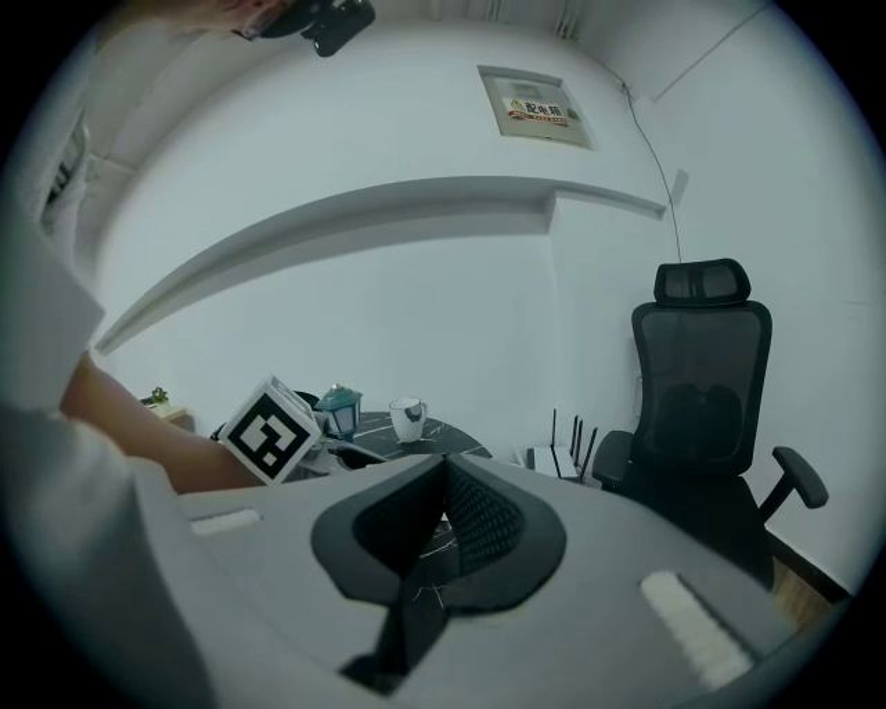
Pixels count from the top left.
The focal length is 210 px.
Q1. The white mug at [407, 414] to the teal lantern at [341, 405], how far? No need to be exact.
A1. ~17 cm

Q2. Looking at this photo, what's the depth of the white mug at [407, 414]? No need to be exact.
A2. Close to 45 cm.

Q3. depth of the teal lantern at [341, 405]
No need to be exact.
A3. The camera is 31 cm from the teal lantern at [341, 405].

